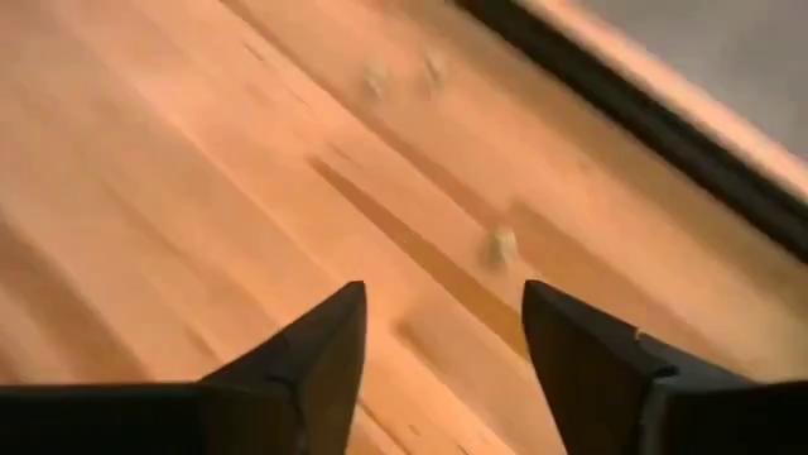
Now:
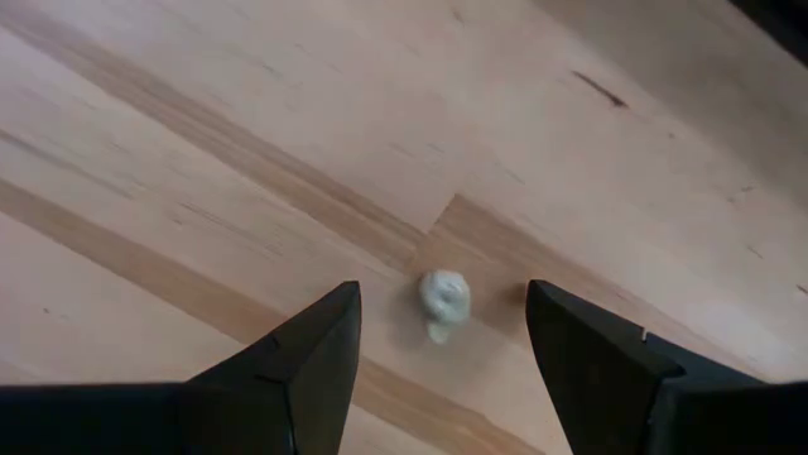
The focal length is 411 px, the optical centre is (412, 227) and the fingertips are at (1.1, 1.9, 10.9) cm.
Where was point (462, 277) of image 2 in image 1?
[513, 233]
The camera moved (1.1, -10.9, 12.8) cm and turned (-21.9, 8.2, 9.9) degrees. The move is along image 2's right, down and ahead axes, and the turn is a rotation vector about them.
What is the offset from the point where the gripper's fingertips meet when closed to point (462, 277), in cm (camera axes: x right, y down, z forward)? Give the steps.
In image 1: (513, 233)
Lens distortion: small
Corrected for the turn = (513, 233) rotated by (21.9, -8.2, -9.9) degrees = (443, 57)
Shift in y = 57 - 277 = -220 px
Pixels from centre = 57 - 227 = -170 px
Depth = (focal length * move down - pixels from centre * move ahead) / shift = (411 * (-10.9) - (-170) * 12.8) / (-220) = (-4479.9 - (-2176)) / (-220) = -2303.9 / (-220) = 10.5 cm
Right of the camera = (x - centre x) * depth / focal length = (462 - 412) * 10.5 / 411 = 1.3 cm
Down from the camera = (y - centre y) * depth / focal length = (277 - 227) * 10.5 / 411 = 1.3 cm
From the fingertips = (right, down, depth) - fingertips = (1.3, 1.3, 10.5) - (1.1, 1.9, 10.9) = (0.2, -0.6, -0.4) cm
Between the fingers? yes
